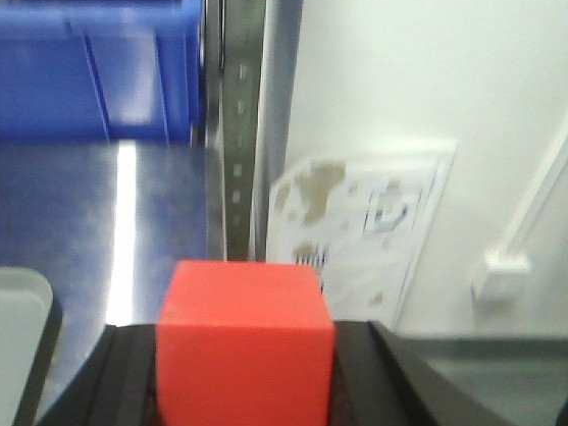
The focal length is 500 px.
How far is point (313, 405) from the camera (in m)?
0.10
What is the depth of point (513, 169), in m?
0.85
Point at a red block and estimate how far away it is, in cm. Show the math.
Pixel: (247, 331)
Endpoints: (157, 363), (331, 370)
Apparent size = √((331 - 157)² + (370 - 363)²) = 174 px
Physical size ≈ 3.5 cm
Distance from the camera = focal length · physical size / apparent size = 500 · 3.5 / 174 = 10.1 cm
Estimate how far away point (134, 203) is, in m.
0.46
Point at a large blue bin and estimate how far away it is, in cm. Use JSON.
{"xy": [43, 66], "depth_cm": 46.9}
